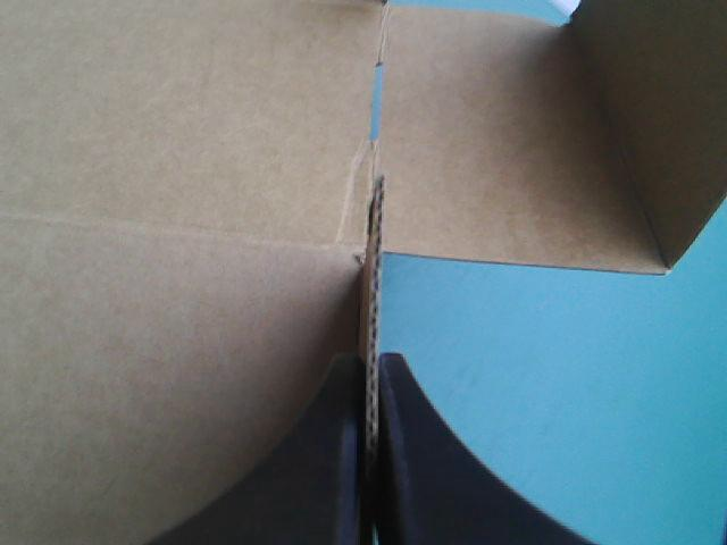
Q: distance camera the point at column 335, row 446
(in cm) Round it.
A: Looks like 8 cm.
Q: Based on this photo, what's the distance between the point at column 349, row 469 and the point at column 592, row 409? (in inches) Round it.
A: 13 in
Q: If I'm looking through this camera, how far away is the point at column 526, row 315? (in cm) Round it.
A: I'd estimate 37 cm.
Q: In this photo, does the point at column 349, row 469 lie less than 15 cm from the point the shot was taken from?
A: Yes
